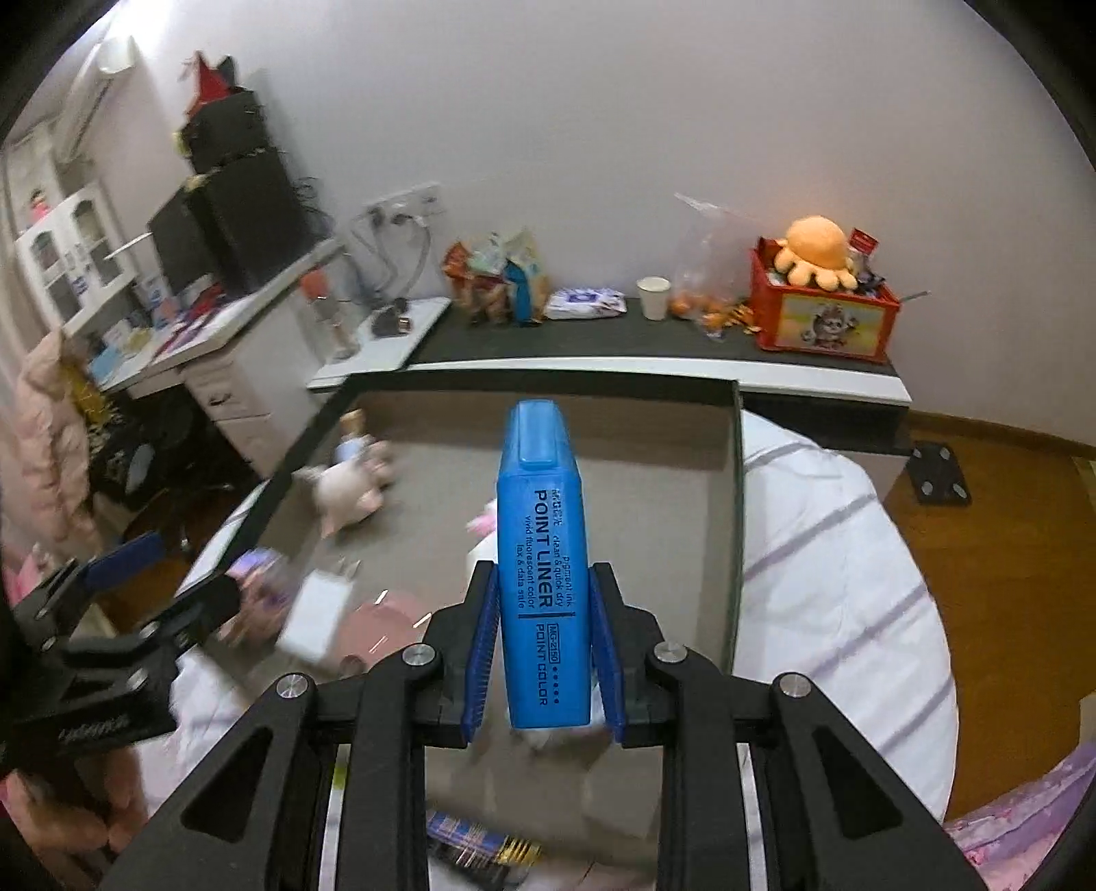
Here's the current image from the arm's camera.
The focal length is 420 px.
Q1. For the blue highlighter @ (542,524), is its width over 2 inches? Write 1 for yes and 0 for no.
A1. 0

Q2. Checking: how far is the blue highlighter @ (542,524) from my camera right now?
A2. 11.6 centimeters.

